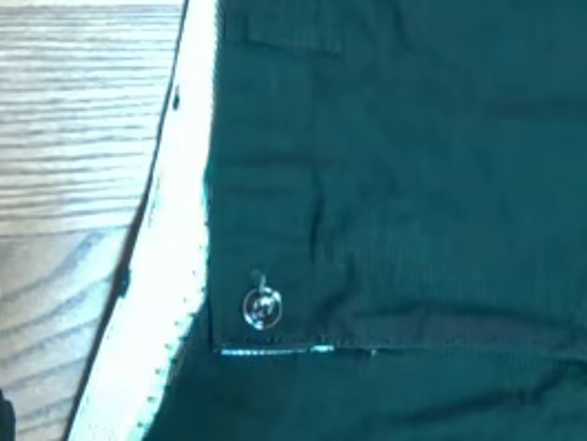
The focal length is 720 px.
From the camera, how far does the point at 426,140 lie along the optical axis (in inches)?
12.21

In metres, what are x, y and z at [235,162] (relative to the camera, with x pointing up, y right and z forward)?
(0.023, -0.022, 0.291)

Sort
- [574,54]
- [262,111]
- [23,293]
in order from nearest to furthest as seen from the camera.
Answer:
[23,293] < [262,111] < [574,54]

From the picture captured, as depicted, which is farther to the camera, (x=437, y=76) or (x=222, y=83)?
(x=437, y=76)

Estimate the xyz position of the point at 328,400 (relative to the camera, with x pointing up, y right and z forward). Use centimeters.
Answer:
(-7.0, 1.5, 28.9)

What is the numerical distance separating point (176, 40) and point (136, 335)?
0.12 metres

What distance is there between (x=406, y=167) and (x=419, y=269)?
0.144 feet

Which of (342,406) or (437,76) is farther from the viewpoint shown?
(437,76)

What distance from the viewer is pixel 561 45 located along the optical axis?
13.10 inches

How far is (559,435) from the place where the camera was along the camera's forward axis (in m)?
0.30

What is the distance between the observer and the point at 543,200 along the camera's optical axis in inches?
12.62

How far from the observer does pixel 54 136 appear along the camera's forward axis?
0.28 metres

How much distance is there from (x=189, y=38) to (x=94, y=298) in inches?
4.32

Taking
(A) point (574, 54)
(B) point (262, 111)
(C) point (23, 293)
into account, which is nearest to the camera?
(C) point (23, 293)

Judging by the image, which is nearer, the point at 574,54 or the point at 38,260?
the point at 38,260

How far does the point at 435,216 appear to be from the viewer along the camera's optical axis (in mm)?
307

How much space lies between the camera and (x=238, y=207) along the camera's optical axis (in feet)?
0.95

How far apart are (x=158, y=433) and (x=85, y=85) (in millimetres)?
135

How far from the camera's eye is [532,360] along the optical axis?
12.11 inches

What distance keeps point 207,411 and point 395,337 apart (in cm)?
7.8

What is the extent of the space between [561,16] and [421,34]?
77 millimetres

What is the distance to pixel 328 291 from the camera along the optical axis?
291 mm

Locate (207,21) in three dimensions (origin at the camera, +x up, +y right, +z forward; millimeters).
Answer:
(83, -36, 300)
